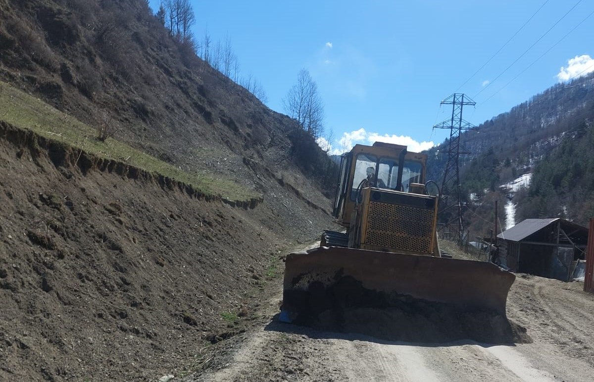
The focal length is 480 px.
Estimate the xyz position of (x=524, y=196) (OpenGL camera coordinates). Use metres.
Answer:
(29.56, -0.77, -62.56)

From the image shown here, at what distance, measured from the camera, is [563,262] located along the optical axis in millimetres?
23469

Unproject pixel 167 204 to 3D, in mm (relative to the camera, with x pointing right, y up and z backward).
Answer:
(-3142, -336, -11688)

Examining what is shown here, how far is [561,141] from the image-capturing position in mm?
75562

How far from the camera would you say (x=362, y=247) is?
8.72 meters

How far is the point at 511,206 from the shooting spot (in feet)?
219

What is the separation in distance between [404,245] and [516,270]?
67.7ft

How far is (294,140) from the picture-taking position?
5394cm

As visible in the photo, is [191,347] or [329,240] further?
[329,240]

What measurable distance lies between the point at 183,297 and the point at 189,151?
18.8m

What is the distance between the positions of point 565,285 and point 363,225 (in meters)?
10.5

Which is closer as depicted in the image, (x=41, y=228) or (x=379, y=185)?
(x=41, y=228)

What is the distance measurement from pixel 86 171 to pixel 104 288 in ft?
11.7

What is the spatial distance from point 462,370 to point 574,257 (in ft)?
73.0

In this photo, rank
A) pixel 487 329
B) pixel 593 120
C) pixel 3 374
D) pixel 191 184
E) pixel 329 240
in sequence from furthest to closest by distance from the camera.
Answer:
pixel 593 120, pixel 191 184, pixel 329 240, pixel 487 329, pixel 3 374

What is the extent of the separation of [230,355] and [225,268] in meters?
5.24

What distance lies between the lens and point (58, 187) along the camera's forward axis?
7.66m

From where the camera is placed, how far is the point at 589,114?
3127 inches

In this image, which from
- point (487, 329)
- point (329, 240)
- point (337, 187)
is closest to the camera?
point (487, 329)

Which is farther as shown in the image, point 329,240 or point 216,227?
point 216,227

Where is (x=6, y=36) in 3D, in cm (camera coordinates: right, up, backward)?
(-1091, 578, -1806)

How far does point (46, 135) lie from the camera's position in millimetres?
8875

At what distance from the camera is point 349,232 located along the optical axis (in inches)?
433
